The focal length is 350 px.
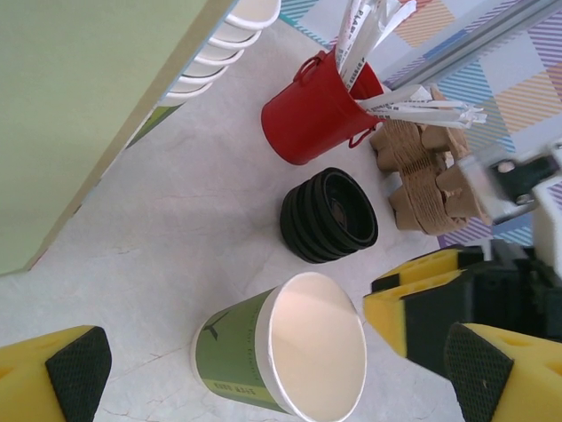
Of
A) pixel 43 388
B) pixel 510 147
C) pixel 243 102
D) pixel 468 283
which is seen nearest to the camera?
pixel 43 388

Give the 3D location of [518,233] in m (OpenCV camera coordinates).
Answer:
(0.440, 0.041, 0.647)

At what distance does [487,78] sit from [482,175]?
25.85 inches

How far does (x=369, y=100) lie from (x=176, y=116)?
19.4 cm

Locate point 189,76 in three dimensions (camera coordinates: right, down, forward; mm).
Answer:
(-49, -72, 186)

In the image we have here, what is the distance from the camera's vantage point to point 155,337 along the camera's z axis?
25.2 centimetres

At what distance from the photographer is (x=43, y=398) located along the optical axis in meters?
0.067

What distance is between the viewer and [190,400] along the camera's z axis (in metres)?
0.253

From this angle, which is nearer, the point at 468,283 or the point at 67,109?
the point at 67,109

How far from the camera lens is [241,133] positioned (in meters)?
0.389

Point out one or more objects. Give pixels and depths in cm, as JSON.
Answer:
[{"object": "pale green bag", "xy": [76, 104], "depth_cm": 7.3}]

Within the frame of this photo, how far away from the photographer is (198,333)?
0.268 meters

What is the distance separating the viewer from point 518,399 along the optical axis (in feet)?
0.223

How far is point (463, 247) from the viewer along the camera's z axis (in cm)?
23.5

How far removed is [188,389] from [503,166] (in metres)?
0.251

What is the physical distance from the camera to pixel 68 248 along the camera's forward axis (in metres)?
0.231

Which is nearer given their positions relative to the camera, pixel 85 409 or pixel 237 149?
pixel 85 409

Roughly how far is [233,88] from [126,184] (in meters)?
0.191
